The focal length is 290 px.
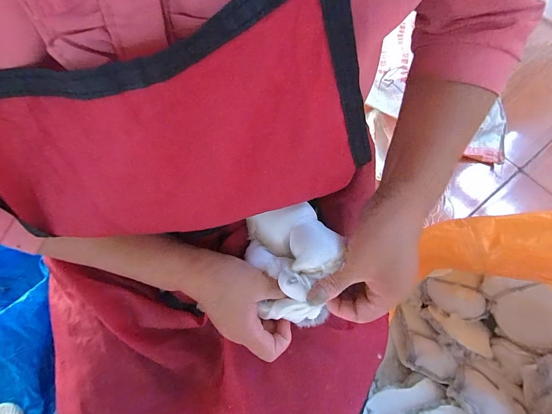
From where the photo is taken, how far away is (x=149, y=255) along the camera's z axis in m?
0.27

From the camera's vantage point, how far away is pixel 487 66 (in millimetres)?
234

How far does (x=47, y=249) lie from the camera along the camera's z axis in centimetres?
26.8

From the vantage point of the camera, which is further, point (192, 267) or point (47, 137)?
point (192, 267)

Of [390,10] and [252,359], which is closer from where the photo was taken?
[390,10]

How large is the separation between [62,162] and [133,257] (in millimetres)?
129

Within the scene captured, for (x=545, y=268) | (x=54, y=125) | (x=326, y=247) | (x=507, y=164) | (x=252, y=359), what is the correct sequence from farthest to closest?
1. (x=507, y=164)
2. (x=545, y=268)
3. (x=252, y=359)
4. (x=326, y=247)
5. (x=54, y=125)

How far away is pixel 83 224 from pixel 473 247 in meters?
0.52

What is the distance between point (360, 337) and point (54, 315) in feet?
1.26

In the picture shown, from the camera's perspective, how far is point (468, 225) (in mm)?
450

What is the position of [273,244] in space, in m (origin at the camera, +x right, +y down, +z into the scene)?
(-0.003, 0.039, 0.303)

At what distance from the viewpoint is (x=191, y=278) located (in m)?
0.27

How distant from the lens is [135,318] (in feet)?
1.10

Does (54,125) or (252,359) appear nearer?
(54,125)

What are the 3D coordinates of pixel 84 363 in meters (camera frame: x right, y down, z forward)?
(-0.222, 0.182, 0.333)

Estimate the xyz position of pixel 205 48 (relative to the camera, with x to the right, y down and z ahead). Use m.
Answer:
(-0.030, -0.066, 0.121)

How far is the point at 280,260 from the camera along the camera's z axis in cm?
28.7

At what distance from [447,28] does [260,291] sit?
28.7 cm

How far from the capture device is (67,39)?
0.12 meters

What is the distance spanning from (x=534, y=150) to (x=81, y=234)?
1167 mm

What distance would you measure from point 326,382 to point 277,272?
162 millimetres

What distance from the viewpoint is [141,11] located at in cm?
11.7

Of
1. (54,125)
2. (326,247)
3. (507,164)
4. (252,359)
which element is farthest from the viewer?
(507,164)
